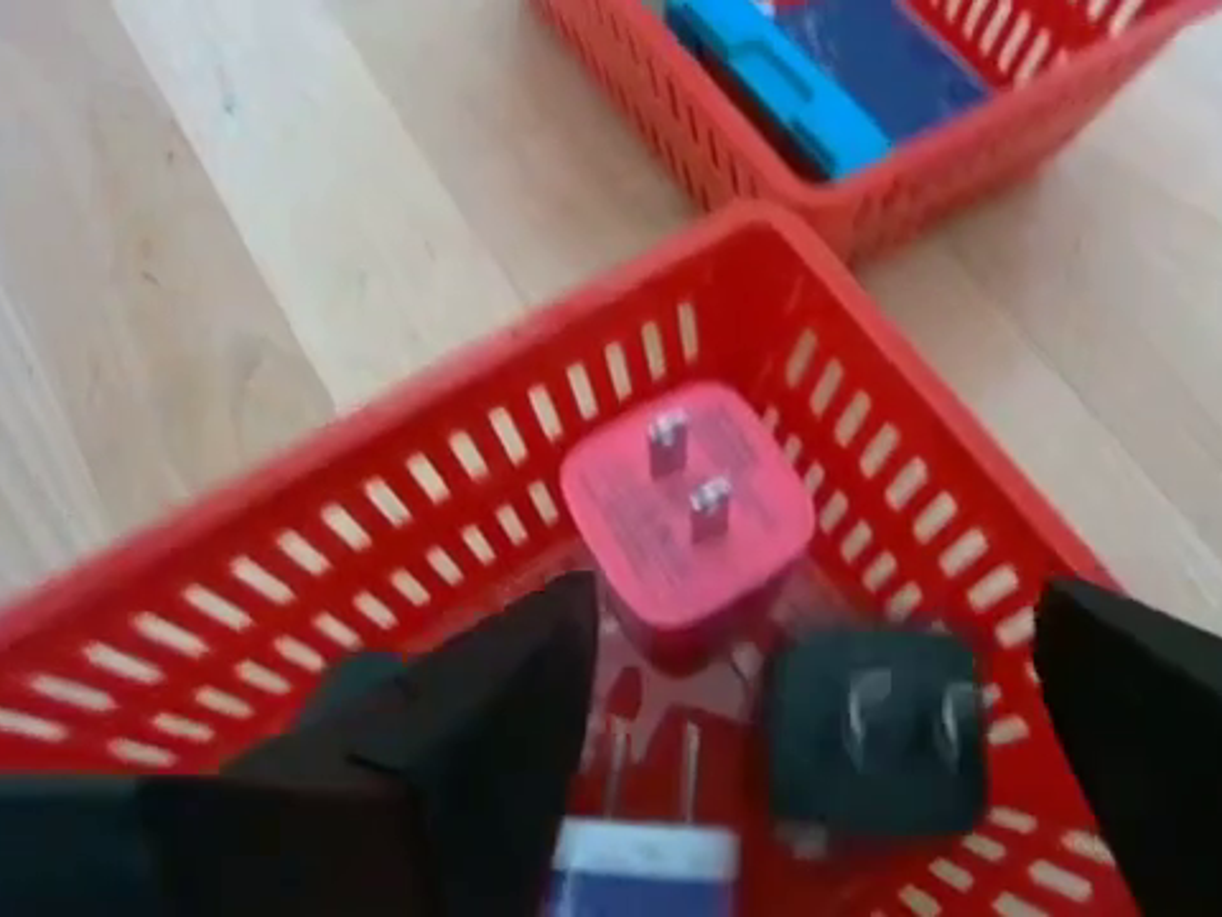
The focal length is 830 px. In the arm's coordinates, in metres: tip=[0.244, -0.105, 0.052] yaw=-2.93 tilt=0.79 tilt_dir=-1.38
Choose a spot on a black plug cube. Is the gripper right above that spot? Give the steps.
Black plug cube: pixel (877, 727)
Spot straight below the gripper: (800, 630)
Error right in the image: about 0.010 m
Error up in the image: about -0.014 m
Image right, in the arm's axes = (cos(yaw), sin(yaw)) = (cos(-2.93), sin(-2.93)) = (-0.978, -0.210)
Image up, in the arm's axes = (-sin(yaw), cos(yaw)) = (0.210, -0.978)
Move = error right * image right + error up * image up = 0.010 * (-0.978, -0.210) + (-0.014) * (0.210, -0.978) = (-0.013, 0.012) m
New position = tip + move = (0.244, -0.105) + (-0.013, 0.012) = (0.231, -0.093) m
Length of the move = sqrt((-0.013)^2 + 0.012^2) = 0.018 m
Lined up (within 0.02 m)? 0.018 < 0.02, so yes
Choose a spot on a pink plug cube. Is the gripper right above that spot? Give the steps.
Pink plug cube: pixel (686, 520)
Spot straight below the gripper: (800, 630)
Error right in the image: about -0.017 m
Error up in the image: about 0.016 m
Image right, in the arm's axes = (cos(yaw), sin(yaw)) = (cos(-2.93), sin(-2.93)) = (-0.978, -0.210)
Image up, in the arm's axes = (-sin(yaw), cos(yaw)) = (0.210, -0.978)
Move = error right * image right + error up * image up = -0.017 * (-0.978, -0.210) + 0.016 * (0.210, -0.978) = (0.020, -0.012) m
New position = tip + move = (0.244, -0.105) + (0.020, -0.012) = (0.264, -0.117) m
Length of the move = sqrt(0.020^2 + (-0.012)^2) = 0.023 m
Lined up (within 0.02 m)? 0.023 >= 0.02, so no
